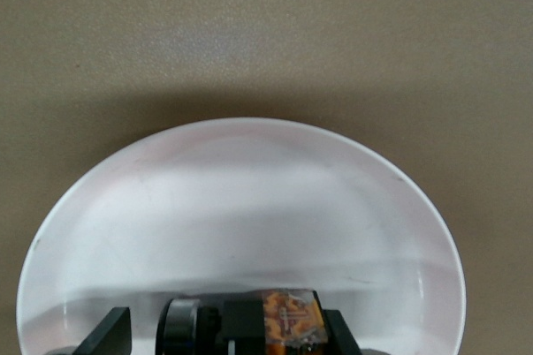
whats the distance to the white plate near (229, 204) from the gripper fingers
That's about 2.3 in.
